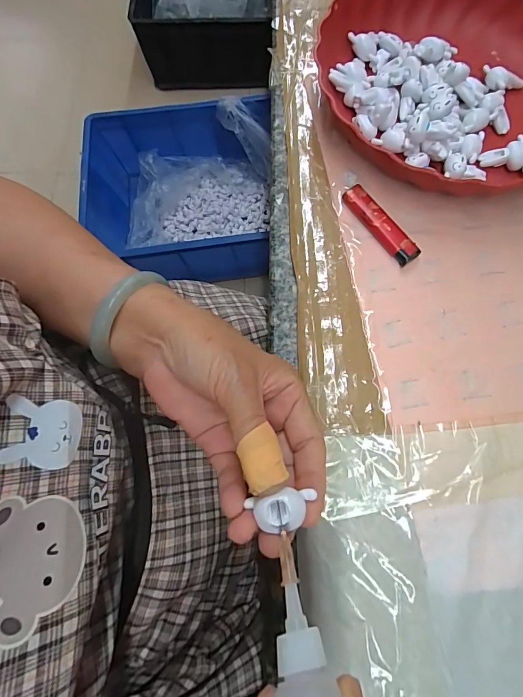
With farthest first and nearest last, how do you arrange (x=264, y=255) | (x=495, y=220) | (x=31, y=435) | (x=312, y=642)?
(x=264, y=255)
(x=495, y=220)
(x=31, y=435)
(x=312, y=642)

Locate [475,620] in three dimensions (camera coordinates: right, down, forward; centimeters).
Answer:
(12.3, 15.1, 22.9)

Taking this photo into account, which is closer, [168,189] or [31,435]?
[31,435]

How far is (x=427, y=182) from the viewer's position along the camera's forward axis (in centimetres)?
25.1

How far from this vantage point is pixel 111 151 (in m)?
1.043

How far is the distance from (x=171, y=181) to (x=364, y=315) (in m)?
1.012

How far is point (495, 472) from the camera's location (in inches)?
9.48

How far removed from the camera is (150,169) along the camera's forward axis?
1025mm

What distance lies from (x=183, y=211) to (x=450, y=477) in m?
1.061

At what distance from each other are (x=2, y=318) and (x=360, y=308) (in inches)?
8.46

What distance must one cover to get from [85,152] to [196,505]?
103.3 centimetres

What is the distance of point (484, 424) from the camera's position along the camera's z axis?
24.6 centimetres

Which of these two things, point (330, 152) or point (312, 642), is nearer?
point (312, 642)

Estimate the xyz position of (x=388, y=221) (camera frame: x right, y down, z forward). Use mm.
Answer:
(100, -101, 272)

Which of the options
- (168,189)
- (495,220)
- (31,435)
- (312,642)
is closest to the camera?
(312,642)

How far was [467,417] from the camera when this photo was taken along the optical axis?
0.248 m

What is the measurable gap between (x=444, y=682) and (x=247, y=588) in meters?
0.184

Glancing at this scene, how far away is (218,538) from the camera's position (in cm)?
33.3

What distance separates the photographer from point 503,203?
0.279 m

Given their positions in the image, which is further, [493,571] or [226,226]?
[226,226]

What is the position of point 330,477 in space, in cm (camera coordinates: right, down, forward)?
(4.6, 7.9, 25.1)

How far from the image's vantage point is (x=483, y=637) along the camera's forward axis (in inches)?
8.97

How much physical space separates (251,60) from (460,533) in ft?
4.642
